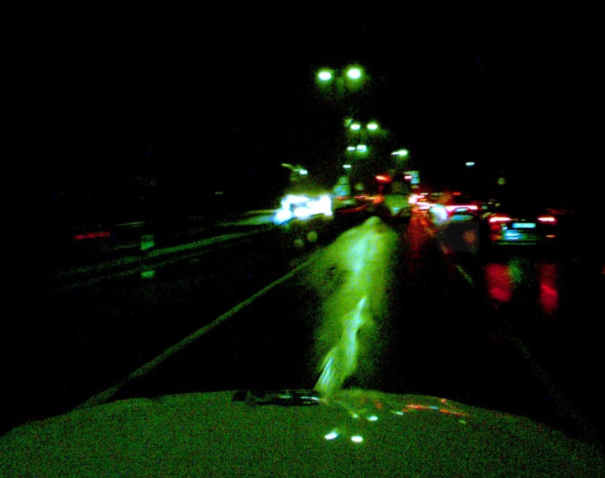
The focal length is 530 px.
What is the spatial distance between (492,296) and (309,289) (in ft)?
9.12

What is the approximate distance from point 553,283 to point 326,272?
13.4ft

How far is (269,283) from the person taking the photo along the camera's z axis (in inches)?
376

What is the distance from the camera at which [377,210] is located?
3561 centimetres

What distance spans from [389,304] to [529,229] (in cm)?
838

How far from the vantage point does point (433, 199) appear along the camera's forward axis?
140 feet

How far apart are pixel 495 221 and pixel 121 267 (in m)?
10.5

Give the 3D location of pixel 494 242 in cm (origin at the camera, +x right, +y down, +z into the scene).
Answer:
(535, 7, 1544)

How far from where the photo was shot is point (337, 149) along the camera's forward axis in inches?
1467

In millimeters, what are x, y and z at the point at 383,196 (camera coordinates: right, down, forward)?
(5218, -2766, 35429)

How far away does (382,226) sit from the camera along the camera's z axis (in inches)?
1400

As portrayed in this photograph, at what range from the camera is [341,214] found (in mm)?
34621

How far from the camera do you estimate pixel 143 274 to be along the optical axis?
9.04 meters

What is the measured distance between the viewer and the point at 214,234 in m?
11.4

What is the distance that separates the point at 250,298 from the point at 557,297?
4548 millimetres

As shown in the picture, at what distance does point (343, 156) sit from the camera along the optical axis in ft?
122

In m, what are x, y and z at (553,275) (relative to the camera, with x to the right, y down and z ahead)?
(4.66, 0.66, 10.44)
